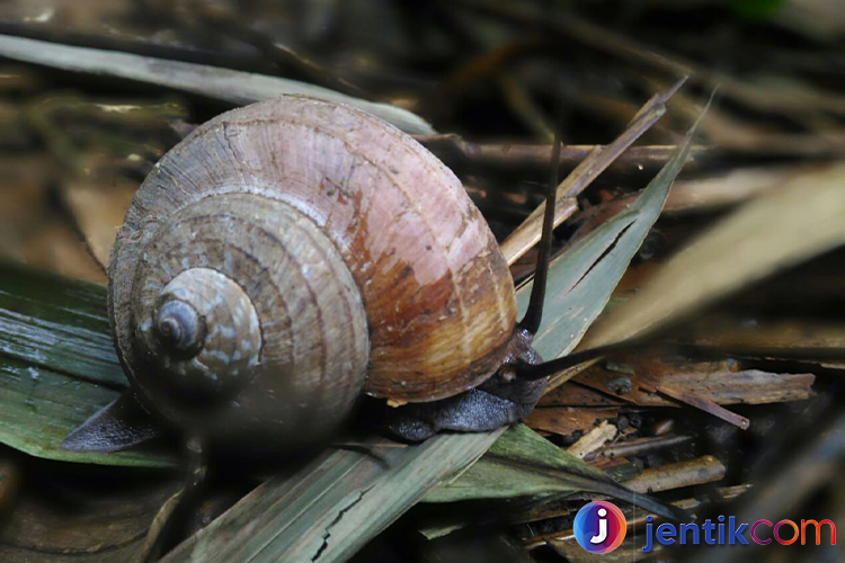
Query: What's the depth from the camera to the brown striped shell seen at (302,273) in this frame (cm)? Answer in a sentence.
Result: The distance between the lens and the brown striped shell seen at (302,273) is 8.3 centimeters.
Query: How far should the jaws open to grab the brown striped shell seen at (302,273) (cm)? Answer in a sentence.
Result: The breadth of the brown striped shell seen at (302,273) is about 3.4 centimeters.
